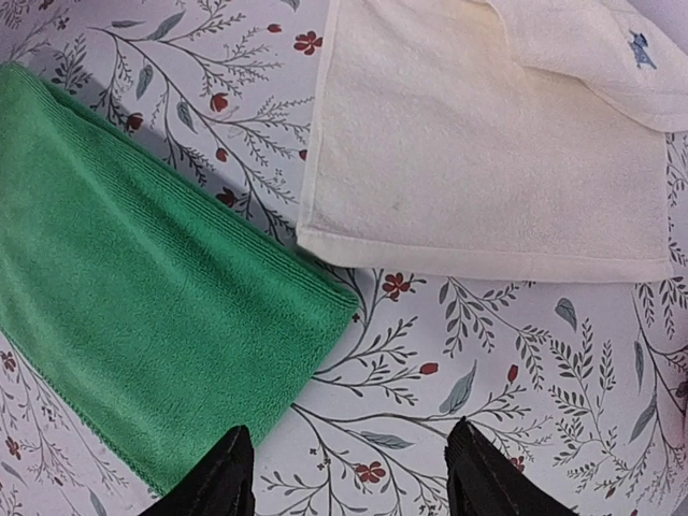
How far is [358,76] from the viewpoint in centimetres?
17.9

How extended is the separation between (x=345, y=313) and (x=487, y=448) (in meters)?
0.101

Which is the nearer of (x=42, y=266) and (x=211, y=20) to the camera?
(x=42, y=266)

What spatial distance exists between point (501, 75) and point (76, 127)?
24.7cm

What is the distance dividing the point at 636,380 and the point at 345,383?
0.201 m

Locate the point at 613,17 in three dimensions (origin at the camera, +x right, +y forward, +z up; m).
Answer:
(0.184, 0.168, 0.164)

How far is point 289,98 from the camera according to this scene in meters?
0.181

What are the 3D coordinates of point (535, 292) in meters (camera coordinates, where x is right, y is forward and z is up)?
(0.106, 0.185, -0.021)

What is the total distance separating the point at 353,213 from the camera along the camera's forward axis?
0.587 ft

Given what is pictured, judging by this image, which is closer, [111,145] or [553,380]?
[111,145]

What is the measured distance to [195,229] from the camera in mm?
165

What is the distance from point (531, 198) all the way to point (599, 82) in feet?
0.293

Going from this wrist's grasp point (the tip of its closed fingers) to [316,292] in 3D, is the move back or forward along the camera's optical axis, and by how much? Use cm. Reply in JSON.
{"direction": "forward", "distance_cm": 7.2}

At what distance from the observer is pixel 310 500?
0.582ft

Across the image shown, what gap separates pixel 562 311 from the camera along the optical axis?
185 millimetres

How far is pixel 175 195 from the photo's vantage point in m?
0.162

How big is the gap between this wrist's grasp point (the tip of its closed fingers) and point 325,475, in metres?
0.110

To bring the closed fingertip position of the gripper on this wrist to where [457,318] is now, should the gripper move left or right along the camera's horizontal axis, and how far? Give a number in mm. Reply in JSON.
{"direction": "right", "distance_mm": 56}

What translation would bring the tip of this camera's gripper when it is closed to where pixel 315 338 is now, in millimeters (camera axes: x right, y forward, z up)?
(-16, 75, 14)

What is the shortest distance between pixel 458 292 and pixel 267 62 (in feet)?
0.533

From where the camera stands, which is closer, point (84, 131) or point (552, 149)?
point (84, 131)

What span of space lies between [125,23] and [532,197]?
278 millimetres

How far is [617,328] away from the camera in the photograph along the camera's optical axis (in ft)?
0.610

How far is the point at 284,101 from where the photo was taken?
181 millimetres

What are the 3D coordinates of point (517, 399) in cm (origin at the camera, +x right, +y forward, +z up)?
(9.8, 18.3, -8.2)
